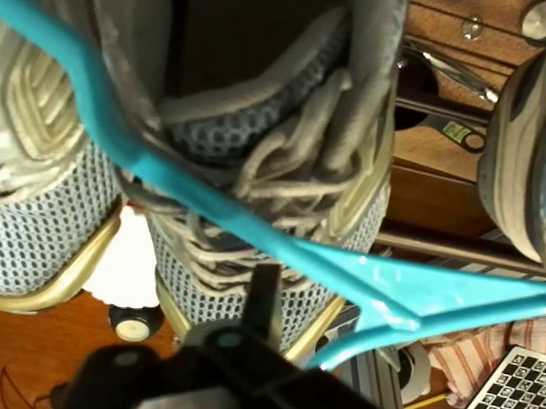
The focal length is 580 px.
| point x=439, y=53 distance from lens | 55.3 centimeters |
| point x=51, y=283 distance from lens | 24.2 centimeters |
| point x=242, y=389 / point x=213, y=25 distance | 11.2 centimeters |
| lens-to-point x=242, y=389 distance | 10.8 centimeters |
